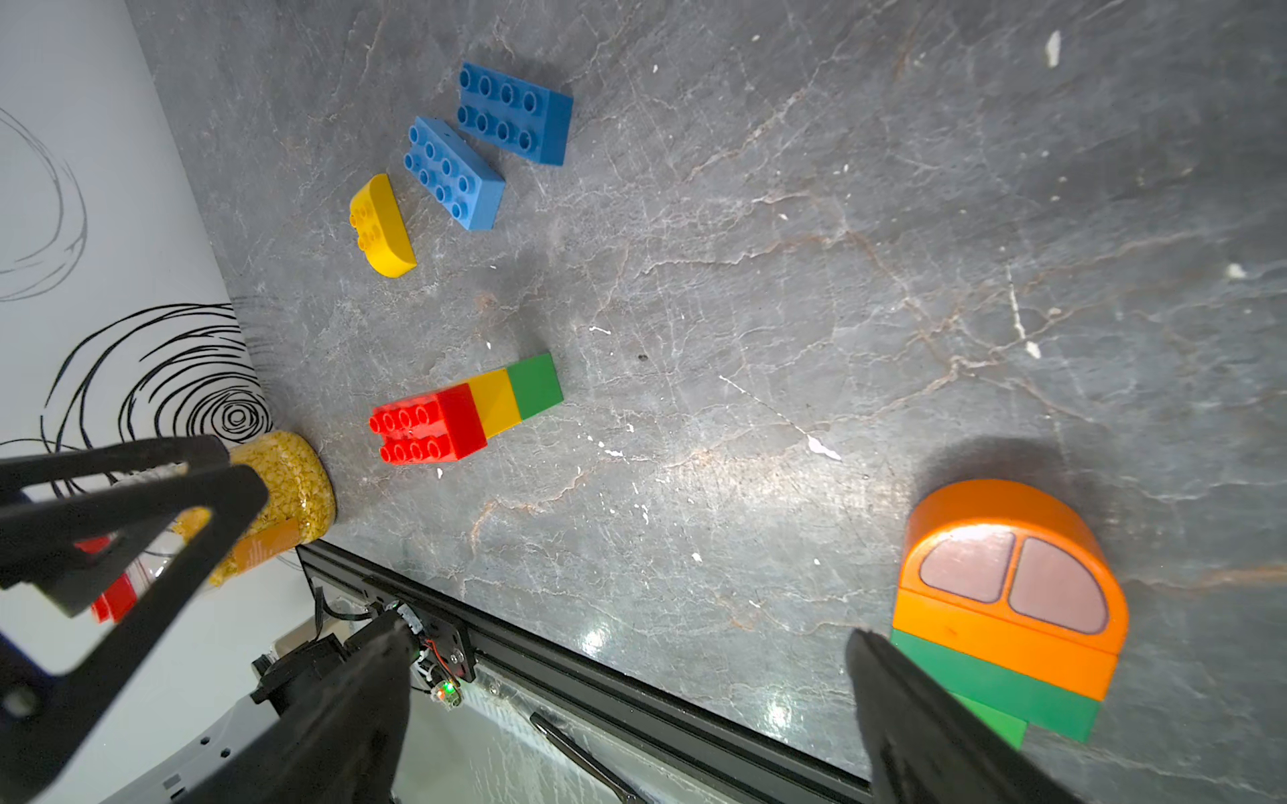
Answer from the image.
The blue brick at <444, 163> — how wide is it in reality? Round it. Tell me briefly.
Approximately 0.03m.

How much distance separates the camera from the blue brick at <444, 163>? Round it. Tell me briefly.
Around 0.27m.

